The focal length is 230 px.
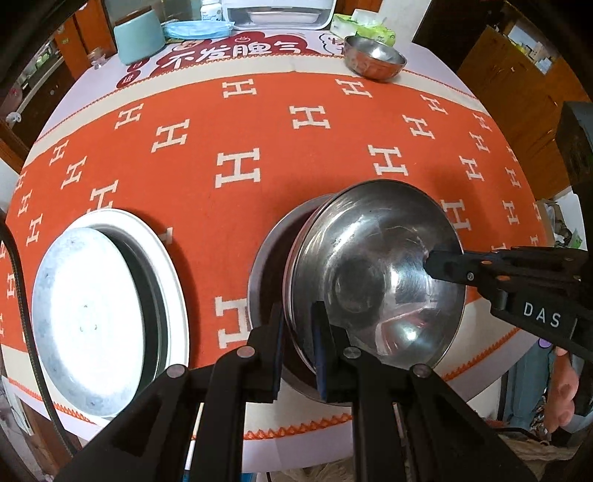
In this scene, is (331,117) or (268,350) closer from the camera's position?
(268,350)

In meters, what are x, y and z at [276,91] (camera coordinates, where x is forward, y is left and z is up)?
(0.258, 0.026, 0.221)

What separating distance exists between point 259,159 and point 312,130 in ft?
0.249

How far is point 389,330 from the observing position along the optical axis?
0.141m

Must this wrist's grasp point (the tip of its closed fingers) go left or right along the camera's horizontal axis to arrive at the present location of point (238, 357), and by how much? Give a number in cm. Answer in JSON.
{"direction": "left", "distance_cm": 2.0}

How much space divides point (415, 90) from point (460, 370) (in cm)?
46.2

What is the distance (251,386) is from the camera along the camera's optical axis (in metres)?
0.064

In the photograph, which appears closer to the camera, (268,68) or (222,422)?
(222,422)

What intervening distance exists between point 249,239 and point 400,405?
0.170 meters

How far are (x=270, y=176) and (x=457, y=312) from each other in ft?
0.660

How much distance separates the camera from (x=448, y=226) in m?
0.124

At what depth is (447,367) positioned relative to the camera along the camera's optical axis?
0.595 feet

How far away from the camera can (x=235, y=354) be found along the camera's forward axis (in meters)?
0.074

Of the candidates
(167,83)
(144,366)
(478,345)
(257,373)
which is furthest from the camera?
(167,83)

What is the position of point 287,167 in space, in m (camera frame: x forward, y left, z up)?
(0.222, 0.007, 0.086)

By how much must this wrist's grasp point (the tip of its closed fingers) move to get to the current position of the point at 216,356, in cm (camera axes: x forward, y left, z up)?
(3.6, 6.5, -5.3)

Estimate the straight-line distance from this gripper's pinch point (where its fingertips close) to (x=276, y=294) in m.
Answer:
0.014

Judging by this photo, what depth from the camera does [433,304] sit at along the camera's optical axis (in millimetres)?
131

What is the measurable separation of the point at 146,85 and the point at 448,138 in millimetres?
516

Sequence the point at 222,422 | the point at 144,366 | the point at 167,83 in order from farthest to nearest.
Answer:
the point at 167,83
the point at 144,366
the point at 222,422

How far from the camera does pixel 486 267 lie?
88mm

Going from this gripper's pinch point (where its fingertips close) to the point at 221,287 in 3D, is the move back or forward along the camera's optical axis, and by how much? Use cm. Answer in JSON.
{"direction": "forward", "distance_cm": 5.3}

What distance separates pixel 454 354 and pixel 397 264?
0.499 feet

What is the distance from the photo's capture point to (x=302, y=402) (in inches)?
6.43

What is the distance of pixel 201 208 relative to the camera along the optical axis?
200 mm

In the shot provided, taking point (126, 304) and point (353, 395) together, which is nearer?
point (353, 395)

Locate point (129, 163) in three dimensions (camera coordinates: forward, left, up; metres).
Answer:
(0.206, 0.200, 0.105)
